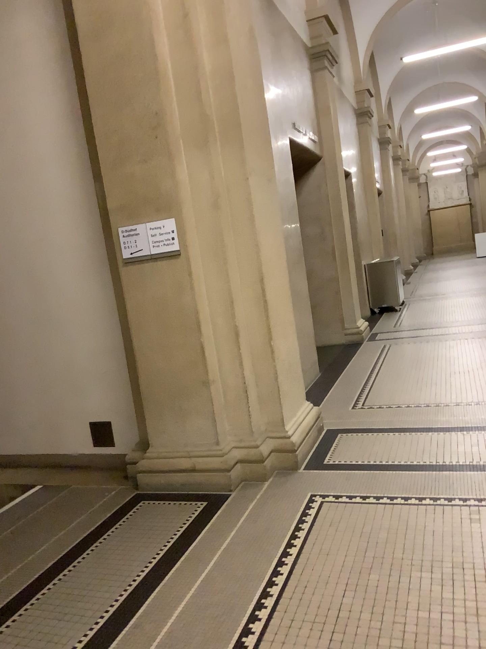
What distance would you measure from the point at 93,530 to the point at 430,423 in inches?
101

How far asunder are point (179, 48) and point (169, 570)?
10.1 ft

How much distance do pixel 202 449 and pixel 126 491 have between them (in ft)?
2.12

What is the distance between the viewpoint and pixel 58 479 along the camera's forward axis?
422 cm

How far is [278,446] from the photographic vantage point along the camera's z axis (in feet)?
12.2

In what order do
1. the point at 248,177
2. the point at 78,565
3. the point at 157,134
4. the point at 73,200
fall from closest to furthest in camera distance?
the point at 78,565 < the point at 157,134 < the point at 248,177 < the point at 73,200

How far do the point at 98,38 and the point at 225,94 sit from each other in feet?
2.83

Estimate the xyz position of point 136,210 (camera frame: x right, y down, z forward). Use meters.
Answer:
(-0.70, -0.73, 3.52)

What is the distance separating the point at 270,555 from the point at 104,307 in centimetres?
225

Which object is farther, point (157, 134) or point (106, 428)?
point (106, 428)

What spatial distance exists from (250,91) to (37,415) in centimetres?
308

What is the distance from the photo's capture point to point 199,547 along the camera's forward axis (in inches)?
113

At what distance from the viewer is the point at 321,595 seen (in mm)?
2330

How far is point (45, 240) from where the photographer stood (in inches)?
165

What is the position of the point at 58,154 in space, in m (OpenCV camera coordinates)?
(-1.38, -1.25, 4.02)

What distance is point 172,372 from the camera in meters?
3.63

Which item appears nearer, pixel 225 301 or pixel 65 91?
pixel 225 301

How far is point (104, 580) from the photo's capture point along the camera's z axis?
2.69 meters

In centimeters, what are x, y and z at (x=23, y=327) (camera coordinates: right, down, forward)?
(-181, 4, 443)

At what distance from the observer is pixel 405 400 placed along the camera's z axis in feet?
15.6

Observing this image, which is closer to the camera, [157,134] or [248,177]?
[157,134]

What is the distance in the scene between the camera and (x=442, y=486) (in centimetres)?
315

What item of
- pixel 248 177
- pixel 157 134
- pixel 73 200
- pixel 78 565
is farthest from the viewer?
pixel 73 200
